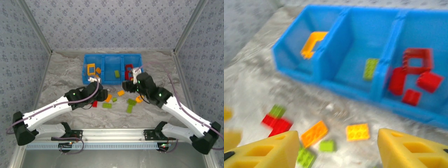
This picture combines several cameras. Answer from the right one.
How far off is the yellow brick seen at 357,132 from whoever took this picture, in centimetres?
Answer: Around 30.6 centimetres.
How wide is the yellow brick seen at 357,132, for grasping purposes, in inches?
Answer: I'd say 1.4 inches.
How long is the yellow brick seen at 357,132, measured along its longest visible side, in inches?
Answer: 2.0 inches.
